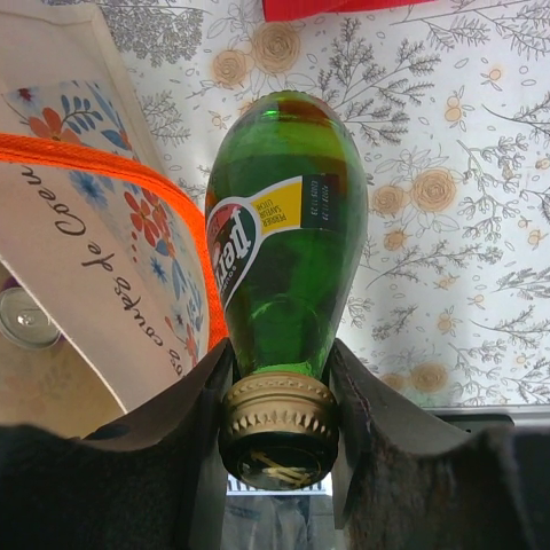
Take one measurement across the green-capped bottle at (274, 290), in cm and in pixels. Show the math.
Physical span: about 4.0 cm
Endpoints: (219, 290), (348, 290)
Apparent span = 348 - 219 = 129 px
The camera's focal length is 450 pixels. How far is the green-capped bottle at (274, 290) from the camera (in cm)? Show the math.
Distance from the camera = focal length * physical span / apparent span = 450 * 4.0 / 129 = 14.0 cm
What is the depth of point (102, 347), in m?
0.212
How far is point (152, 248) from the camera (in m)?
0.321
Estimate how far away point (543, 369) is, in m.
0.474
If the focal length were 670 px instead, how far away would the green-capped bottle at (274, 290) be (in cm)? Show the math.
Distance from the camera = focal length * physical span / apparent span = 670 * 4.0 / 129 = 20.8 cm
